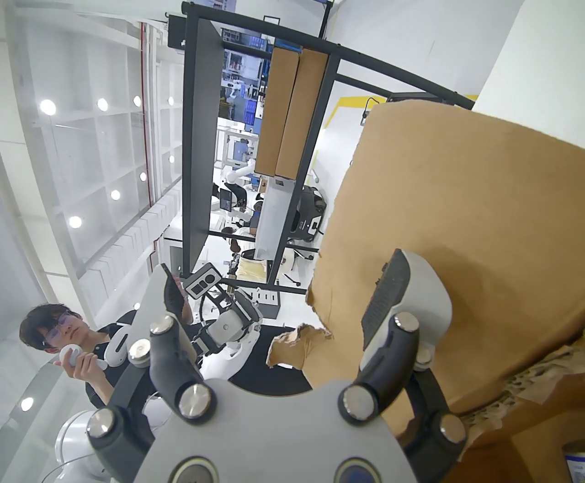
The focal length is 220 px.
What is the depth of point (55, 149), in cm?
313.1
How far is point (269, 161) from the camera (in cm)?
62.9
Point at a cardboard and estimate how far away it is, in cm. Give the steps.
Location: (285, 61)
Endpoints: (262, 174), (287, 49)
Size in the image = √((287 - 262)² + (174 - 49)²) = 127 px
True size ≈ 31.1 cm
Depth = focal length · true size / size in the image = 220 · 31.1 / 127 = 53.9 cm
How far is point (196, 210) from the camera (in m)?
0.726
